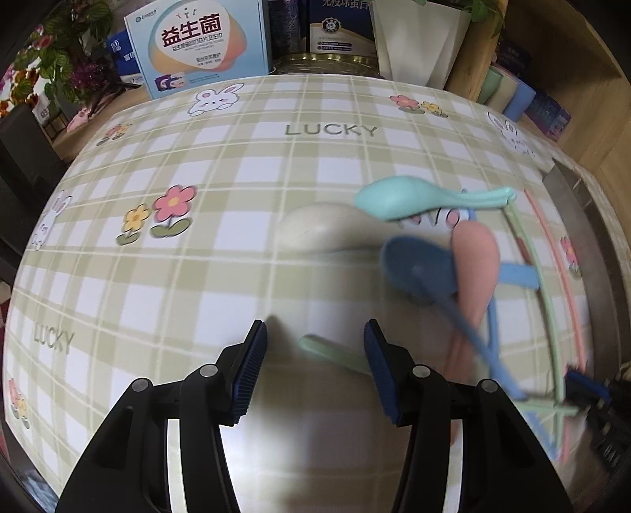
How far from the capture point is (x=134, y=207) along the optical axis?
172mm

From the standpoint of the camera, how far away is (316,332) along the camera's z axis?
0.129 metres

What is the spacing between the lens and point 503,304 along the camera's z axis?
135mm

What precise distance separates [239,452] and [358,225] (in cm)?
15.0

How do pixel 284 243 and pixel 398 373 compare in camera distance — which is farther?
pixel 284 243

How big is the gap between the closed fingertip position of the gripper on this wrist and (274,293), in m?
0.030

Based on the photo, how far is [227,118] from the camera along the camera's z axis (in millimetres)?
230

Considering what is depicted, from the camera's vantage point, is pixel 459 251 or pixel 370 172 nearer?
pixel 459 251

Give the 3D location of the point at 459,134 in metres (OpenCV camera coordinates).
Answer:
(0.179, -0.158, 0.229)

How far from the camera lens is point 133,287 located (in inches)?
5.45

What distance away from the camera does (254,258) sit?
150mm

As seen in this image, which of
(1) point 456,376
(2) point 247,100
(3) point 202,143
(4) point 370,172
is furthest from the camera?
(2) point 247,100

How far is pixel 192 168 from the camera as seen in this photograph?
19.1 centimetres

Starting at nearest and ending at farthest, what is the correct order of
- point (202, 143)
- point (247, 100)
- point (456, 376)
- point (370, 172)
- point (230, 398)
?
point (230, 398) → point (456, 376) → point (370, 172) → point (202, 143) → point (247, 100)

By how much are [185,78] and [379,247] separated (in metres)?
0.498

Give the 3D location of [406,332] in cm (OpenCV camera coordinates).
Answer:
(5.3, 4.0, 12.9)

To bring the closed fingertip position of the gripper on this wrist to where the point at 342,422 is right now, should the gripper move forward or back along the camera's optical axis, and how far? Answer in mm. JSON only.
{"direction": "back", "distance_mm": 24}

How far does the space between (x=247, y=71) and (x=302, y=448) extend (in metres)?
0.531

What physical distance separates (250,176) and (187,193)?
5.6 centimetres

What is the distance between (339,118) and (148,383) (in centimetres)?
26.8

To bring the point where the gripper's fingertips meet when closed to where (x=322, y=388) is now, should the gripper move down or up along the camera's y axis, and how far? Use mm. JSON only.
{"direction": "down", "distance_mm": 31}

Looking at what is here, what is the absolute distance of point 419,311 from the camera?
13.4 centimetres

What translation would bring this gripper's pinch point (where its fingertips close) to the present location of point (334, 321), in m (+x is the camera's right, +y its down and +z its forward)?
(0.012, -0.002, 0.002)

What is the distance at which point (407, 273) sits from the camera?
12.5 cm

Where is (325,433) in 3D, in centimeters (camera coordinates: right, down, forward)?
(0.6, 8.9, 10.4)

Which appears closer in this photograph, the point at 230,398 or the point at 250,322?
the point at 230,398

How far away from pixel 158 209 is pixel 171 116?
189mm
